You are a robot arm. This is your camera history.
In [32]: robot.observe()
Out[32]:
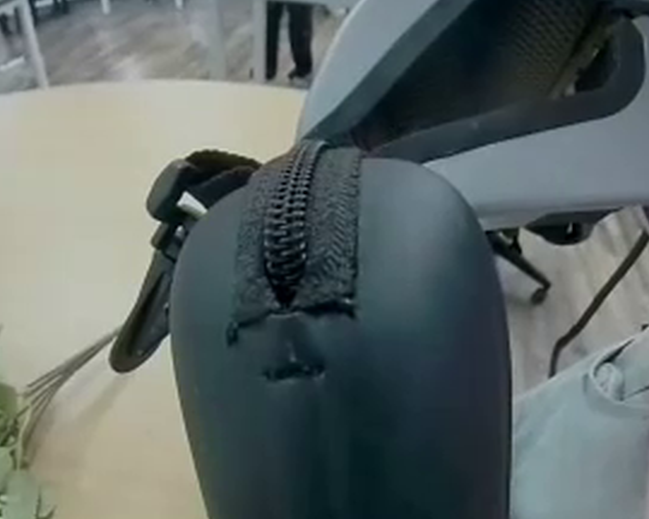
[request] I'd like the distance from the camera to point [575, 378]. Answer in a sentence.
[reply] Measured from the camera, point [575, 378] is 20.3 cm away.
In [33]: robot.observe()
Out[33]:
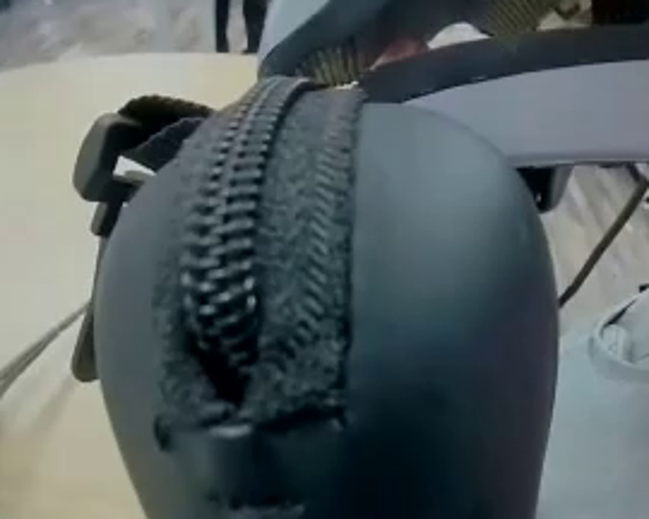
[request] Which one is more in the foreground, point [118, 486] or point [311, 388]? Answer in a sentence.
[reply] Of point [118, 486] and point [311, 388], nearest the camera position is point [311, 388].
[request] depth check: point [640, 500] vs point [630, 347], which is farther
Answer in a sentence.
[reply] Measured from the camera, the farther of point [640, 500] and point [630, 347] is point [630, 347].
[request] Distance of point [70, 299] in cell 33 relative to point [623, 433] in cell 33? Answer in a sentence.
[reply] The actual distance between point [623, 433] in cell 33 and point [70, 299] in cell 33 is close to 36.2 cm.
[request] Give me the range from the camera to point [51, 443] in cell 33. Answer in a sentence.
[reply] The depth of point [51, 443] in cell 33 is 17.7 cm.
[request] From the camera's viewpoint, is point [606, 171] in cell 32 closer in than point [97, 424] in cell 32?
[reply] Yes.
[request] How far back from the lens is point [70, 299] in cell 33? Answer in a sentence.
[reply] The camera sees point [70, 299] in cell 33 at a depth of 24.4 cm.
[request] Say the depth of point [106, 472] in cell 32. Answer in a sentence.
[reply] From the look of it, point [106, 472] in cell 32 is 19.8 cm from the camera.
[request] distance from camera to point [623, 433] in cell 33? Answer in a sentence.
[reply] The camera sees point [623, 433] in cell 33 at a depth of 13.8 cm.
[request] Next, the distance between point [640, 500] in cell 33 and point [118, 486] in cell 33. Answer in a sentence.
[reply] The distance of point [640, 500] in cell 33 from point [118, 486] in cell 33 is about 28.2 cm.
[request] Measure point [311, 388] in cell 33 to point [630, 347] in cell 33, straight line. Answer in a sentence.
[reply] Between point [311, 388] in cell 33 and point [630, 347] in cell 33, the distance is 21.6 cm.
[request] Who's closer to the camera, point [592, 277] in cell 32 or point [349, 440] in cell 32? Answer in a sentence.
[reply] Of point [592, 277] in cell 32 and point [349, 440] in cell 32, the camera is closer to point [349, 440] in cell 32.
